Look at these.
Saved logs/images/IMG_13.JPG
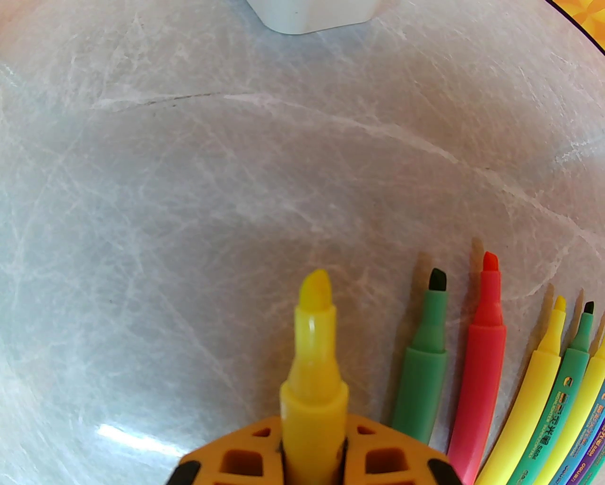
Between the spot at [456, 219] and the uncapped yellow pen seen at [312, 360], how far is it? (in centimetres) ~7.7 centimeters
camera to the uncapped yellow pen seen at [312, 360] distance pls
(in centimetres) ~6.4 centimeters
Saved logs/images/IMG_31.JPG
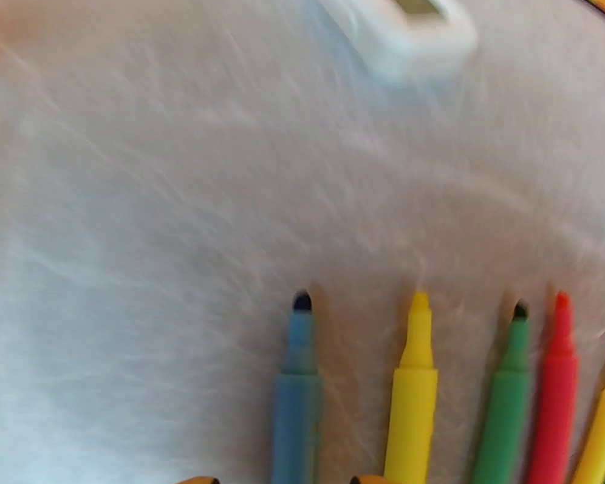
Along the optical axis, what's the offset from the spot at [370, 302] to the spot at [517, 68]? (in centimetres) ~4.2 centimeters
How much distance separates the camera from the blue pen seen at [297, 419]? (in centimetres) ~11.4 centimeters
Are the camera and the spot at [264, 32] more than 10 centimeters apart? yes
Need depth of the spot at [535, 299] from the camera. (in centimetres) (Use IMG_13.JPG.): ~10.9 centimeters
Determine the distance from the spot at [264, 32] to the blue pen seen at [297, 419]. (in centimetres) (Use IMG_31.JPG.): ~15.9 centimeters
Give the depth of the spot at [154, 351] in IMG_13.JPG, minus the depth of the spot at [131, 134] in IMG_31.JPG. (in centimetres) -5.5 centimeters
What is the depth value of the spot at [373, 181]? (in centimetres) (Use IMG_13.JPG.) ~10.3 centimeters
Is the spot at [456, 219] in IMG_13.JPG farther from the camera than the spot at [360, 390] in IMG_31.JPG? no
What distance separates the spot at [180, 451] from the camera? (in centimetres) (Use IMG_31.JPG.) ~11.8 centimeters
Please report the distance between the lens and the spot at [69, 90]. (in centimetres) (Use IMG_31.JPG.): ~15.2 centimeters
